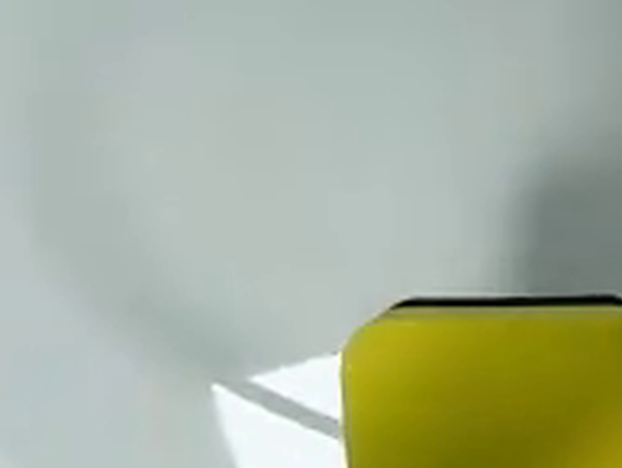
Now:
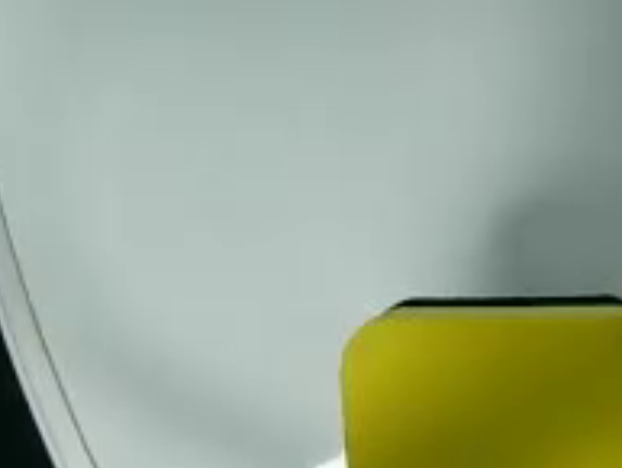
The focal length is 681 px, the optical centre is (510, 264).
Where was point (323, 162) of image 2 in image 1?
[133, 251]
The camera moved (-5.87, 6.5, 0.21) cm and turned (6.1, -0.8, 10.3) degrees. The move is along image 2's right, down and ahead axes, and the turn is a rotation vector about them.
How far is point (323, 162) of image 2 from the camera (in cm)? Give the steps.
Same point in image 1: (133, 251)
Lens distortion: too large to triangulate
Depth ≈ 18.5 cm
